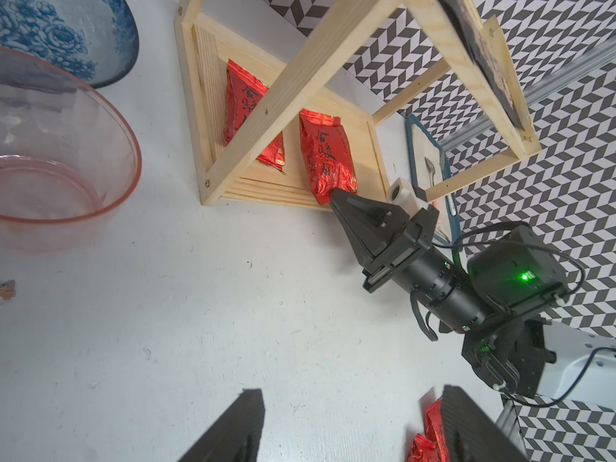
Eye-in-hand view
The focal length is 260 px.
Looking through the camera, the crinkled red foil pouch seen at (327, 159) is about 29.6 centimetres away.
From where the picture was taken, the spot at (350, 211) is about 26.8 centimetres away.
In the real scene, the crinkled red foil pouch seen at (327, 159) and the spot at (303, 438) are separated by 26.9 centimetres, point to point.
